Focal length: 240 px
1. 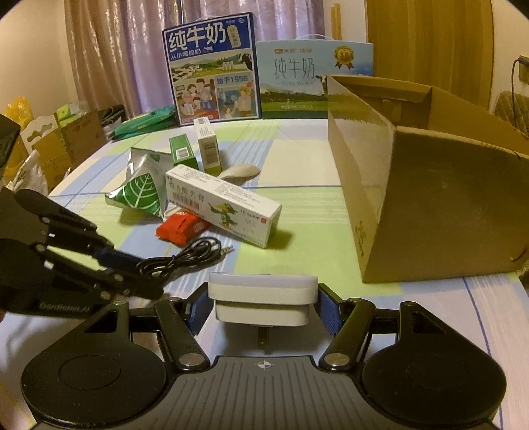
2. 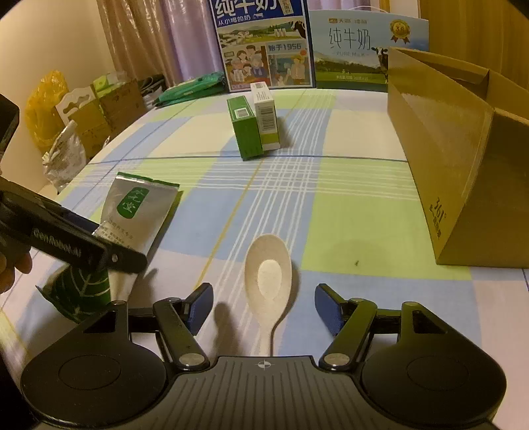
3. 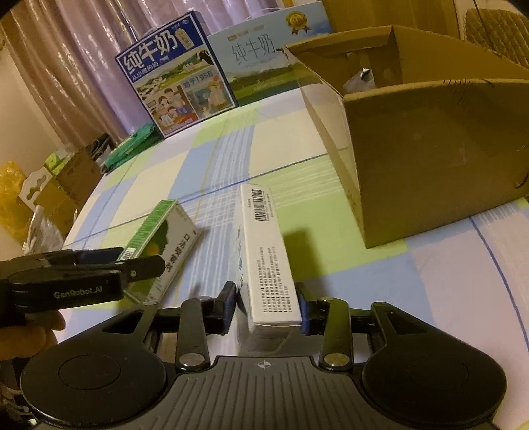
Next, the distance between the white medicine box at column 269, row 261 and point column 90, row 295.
11.6 centimeters
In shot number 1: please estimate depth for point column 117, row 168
44.1 centimeters
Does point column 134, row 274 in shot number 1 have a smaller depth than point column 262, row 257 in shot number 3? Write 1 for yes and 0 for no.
0
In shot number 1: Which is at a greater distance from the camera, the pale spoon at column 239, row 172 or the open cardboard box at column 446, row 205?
The pale spoon
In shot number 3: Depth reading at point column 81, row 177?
106.4 centimeters
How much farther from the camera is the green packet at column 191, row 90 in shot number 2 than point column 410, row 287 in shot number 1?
38.8 centimeters
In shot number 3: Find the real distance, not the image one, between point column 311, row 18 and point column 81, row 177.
129.8 centimeters
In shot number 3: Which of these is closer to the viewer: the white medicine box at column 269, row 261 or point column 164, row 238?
The white medicine box at column 269, row 261
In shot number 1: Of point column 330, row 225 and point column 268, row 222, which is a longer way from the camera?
Point column 330, row 225
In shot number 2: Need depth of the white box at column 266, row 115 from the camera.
28.4 centimeters
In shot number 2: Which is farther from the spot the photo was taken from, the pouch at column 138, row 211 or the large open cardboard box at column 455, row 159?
The pouch
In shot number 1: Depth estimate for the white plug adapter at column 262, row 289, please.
11.1 centimeters
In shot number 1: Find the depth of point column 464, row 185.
12.2 centimeters
